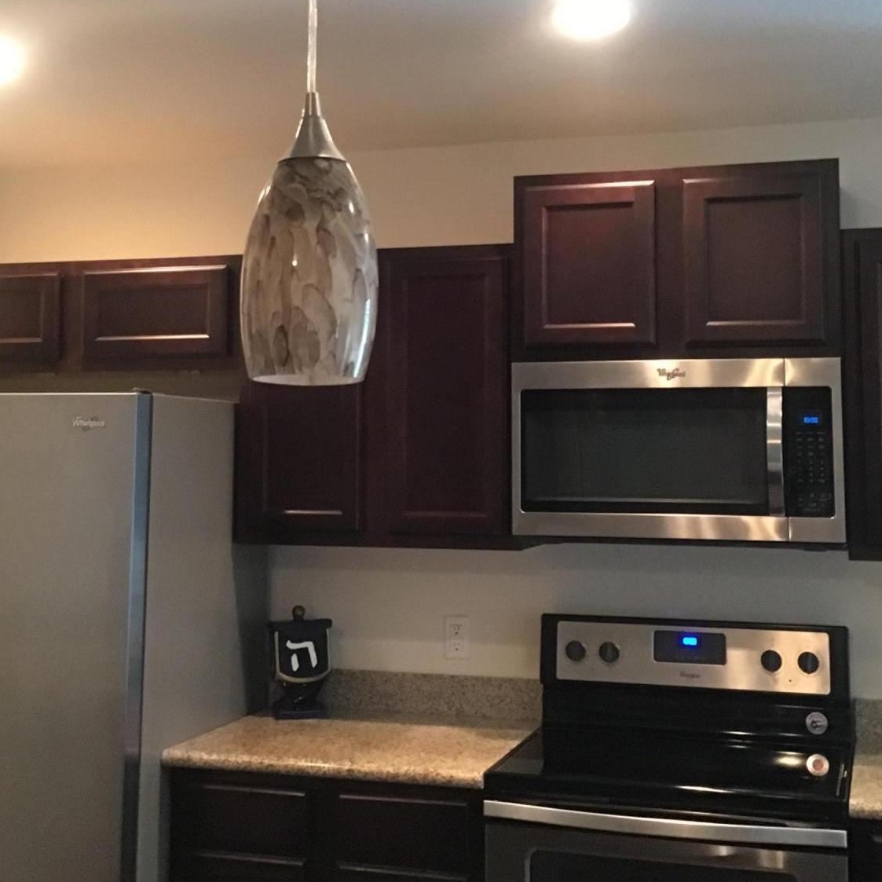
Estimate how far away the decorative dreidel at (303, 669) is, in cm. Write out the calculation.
Endpoints: (299, 605), (299, 718)
Real span ≈ 30.2 cm
Span in pixels = 718 - 605 = 113 px
Focal length ≈ 1410 px
Depth = focal length * real span / span in pixels = 1410 * 30.2 / 113 = 376.8 cm
